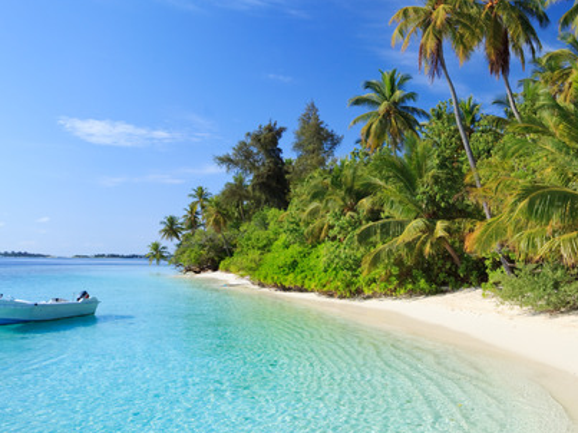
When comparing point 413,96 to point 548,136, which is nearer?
point 548,136

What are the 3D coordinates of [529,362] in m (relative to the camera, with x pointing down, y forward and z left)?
(2.76, 8.23, -4.58)

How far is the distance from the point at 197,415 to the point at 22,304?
12551 millimetres

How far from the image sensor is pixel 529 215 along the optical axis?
903 cm

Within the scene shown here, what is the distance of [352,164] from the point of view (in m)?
22.9

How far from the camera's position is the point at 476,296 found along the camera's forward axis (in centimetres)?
1571

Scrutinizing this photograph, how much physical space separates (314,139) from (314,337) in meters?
37.3

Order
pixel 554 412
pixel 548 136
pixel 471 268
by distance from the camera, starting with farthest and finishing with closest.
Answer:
pixel 471 268
pixel 548 136
pixel 554 412

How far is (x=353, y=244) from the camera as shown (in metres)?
19.7

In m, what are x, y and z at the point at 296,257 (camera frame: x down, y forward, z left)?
(2.27, 26.54, -0.60)

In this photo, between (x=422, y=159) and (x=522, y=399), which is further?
(x=422, y=159)

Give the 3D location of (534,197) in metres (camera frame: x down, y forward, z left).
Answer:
(-0.40, 8.89, -5.12)

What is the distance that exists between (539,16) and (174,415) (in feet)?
60.9

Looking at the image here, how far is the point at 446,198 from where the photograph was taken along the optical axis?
17.1m

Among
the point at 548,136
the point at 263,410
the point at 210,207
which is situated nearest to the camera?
the point at 263,410

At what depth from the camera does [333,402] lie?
23.0 ft

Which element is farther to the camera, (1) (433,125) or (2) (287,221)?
(2) (287,221)

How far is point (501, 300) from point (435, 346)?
394cm

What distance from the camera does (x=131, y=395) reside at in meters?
8.35

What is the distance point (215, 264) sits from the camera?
5150 centimetres

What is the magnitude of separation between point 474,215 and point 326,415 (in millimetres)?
12790

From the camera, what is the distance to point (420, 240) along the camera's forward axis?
16.9 meters

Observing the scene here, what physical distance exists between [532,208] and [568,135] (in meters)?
2.51
